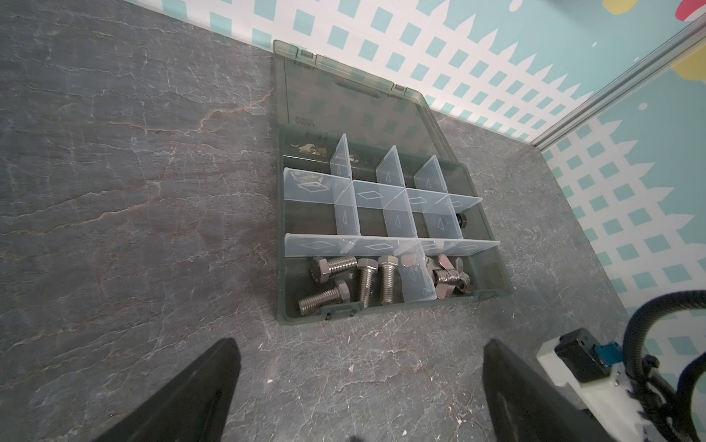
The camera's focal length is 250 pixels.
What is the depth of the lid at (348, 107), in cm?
41.1
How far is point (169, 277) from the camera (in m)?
0.21
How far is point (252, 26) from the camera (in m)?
0.40
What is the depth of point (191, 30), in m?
0.34
